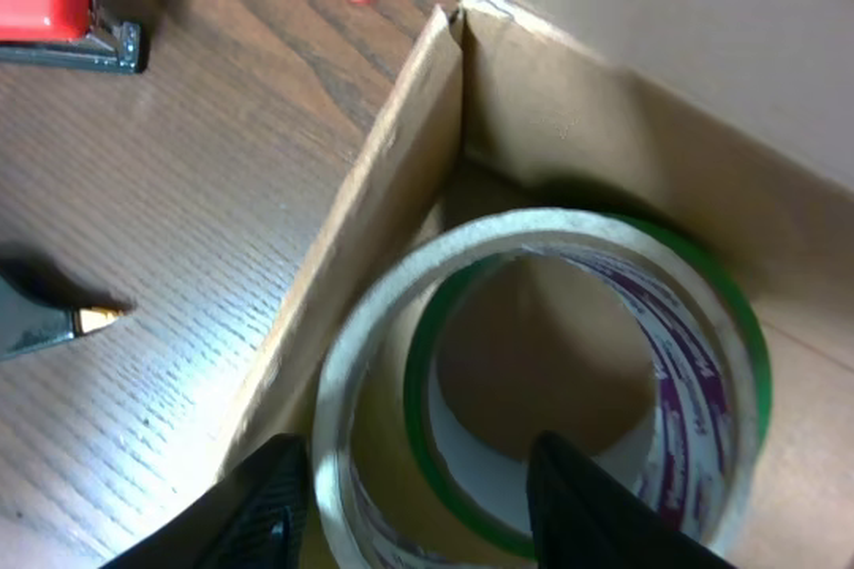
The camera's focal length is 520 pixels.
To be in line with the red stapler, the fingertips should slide 10.4cm left.
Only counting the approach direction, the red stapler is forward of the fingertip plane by 8.6cm.
